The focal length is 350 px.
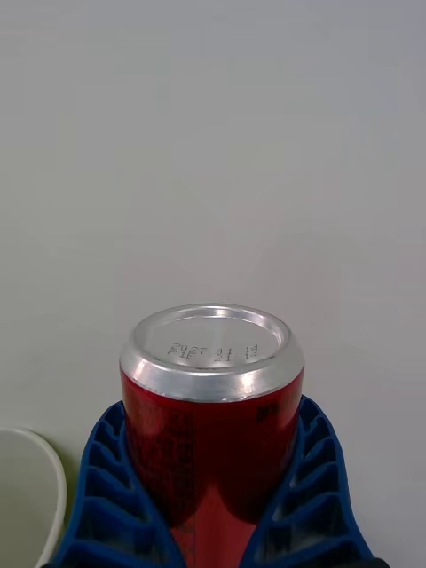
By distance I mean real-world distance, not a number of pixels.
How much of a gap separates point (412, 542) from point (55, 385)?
0.303 metres

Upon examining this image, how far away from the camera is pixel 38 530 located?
30.8 centimetres

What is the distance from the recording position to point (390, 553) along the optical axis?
0.873ft

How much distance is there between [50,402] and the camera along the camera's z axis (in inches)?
11.89

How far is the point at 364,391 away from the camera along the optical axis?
0.753ft

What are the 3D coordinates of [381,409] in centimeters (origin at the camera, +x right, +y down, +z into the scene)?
(11.4, 8.2, 23.0)

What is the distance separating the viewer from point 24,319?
11.18 inches

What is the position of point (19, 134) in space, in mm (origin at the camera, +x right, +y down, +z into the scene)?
(-140, -112, 255)

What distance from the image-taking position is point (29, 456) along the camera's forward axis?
1.018ft

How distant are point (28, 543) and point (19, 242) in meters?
0.272

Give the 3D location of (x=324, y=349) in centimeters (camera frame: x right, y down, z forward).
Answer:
(7.6, 4.1, 23.0)

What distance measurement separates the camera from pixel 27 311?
0.281 m

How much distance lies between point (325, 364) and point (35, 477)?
26.9 cm

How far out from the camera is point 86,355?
11.01 inches

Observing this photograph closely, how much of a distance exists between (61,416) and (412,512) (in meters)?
0.285

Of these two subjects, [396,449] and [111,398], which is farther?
[111,398]

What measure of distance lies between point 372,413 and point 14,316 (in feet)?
0.922

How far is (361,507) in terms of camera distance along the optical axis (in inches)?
10.06

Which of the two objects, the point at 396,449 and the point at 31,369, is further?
the point at 31,369

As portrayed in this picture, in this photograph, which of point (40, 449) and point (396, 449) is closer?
point (396, 449)

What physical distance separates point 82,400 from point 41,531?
0.429ft
